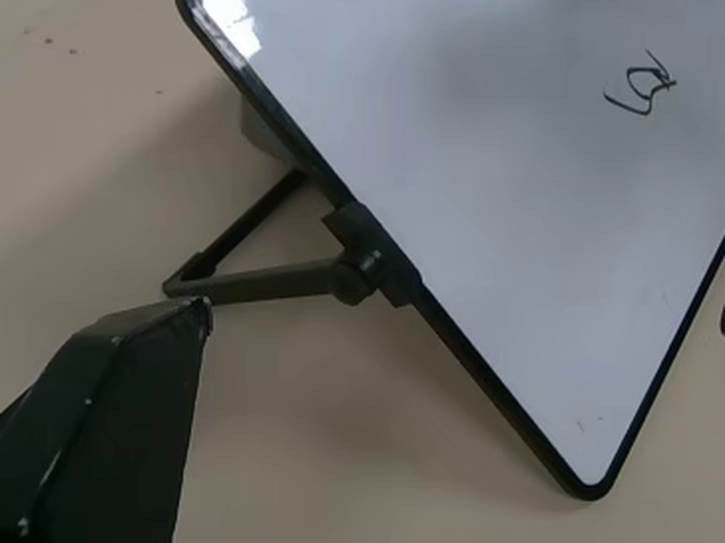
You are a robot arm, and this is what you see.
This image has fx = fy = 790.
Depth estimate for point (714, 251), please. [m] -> Approx. 0.283 m
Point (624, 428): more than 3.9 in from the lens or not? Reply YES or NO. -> YES
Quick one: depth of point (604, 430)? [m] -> Approx. 0.236 m
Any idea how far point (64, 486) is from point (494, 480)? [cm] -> Approx. 19.1 cm
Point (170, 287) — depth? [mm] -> Approx. 273 mm
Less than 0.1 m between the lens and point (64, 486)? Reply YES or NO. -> YES
